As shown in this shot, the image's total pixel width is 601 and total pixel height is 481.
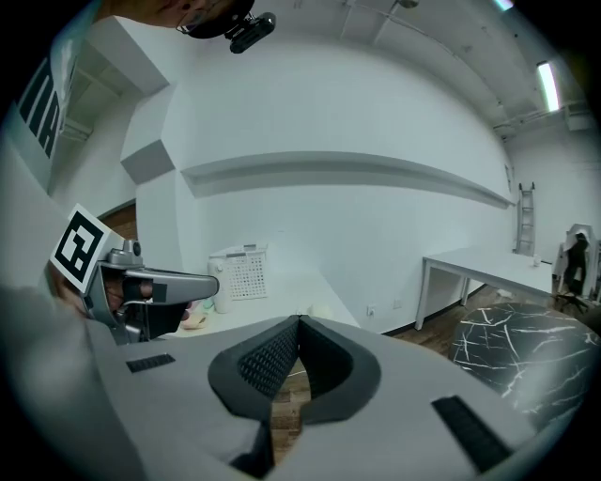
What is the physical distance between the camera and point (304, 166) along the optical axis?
84.6cm

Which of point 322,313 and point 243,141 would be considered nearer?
point 322,313

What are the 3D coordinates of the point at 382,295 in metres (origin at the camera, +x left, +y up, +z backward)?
(-0.633, -0.415, -1.004)

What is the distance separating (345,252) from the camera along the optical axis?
0.938 meters

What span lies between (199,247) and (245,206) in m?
0.425

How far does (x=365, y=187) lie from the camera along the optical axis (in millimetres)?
902

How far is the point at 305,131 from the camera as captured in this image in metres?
0.671

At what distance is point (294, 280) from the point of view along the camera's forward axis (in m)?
0.782

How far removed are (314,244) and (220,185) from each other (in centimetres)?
73.1

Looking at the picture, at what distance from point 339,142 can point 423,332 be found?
1.740 metres

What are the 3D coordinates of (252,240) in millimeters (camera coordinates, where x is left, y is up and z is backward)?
(324, 20, -876)

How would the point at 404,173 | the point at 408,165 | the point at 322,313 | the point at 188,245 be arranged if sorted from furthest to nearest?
the point at 404,173 > the point at 408,165 > the point at 188,245 > the point at 322,313

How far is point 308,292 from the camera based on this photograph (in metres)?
0.634

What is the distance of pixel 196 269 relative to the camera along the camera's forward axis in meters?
0.789

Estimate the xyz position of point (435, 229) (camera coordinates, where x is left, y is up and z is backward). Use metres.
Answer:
(-1.186, 0.121, -0.997)

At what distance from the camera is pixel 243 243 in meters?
0.876

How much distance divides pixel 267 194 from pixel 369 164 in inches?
29.08

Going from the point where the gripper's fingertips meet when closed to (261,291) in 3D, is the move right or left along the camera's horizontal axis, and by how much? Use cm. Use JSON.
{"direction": "left", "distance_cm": 17.2}

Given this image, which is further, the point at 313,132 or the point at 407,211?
the point at 407,211

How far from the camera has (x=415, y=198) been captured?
94.8cm

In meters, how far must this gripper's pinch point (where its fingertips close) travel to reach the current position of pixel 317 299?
0.502

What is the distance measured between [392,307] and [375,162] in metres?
1.147

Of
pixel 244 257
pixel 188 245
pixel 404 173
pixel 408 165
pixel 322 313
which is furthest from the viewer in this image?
pixel 404 173

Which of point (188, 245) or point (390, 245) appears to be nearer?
point (188, 245)

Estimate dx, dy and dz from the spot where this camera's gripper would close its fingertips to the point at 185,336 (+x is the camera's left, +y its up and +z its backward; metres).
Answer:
(0.351, -0.233, -0.205)

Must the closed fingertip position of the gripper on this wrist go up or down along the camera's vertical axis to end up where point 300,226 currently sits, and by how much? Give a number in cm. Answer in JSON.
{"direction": "up", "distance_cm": 15.6}

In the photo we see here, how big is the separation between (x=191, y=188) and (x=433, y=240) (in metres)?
1.943
